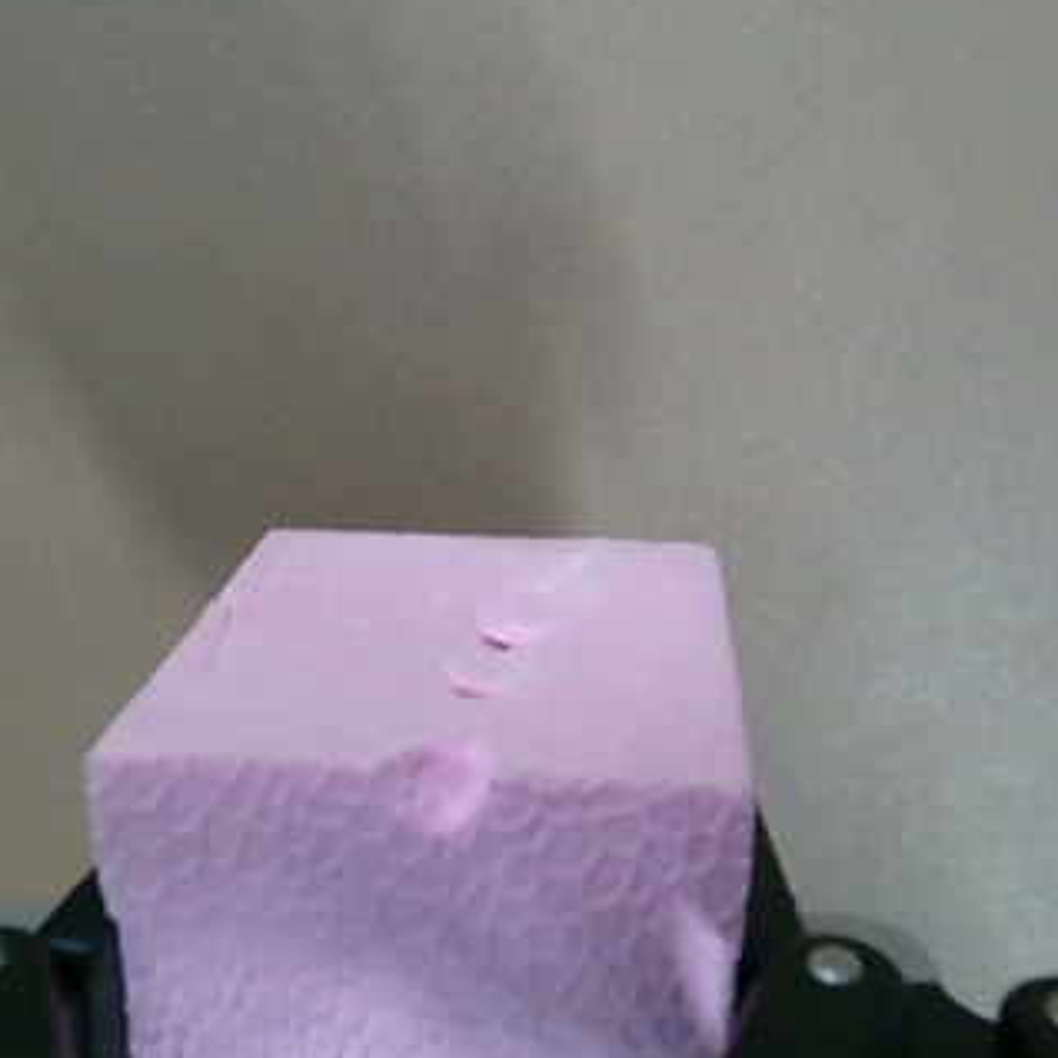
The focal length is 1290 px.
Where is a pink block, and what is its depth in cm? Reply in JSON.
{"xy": [420, 803], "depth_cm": 11.4}
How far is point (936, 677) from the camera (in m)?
0.234
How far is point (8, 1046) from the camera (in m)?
0.099
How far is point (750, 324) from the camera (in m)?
0.226
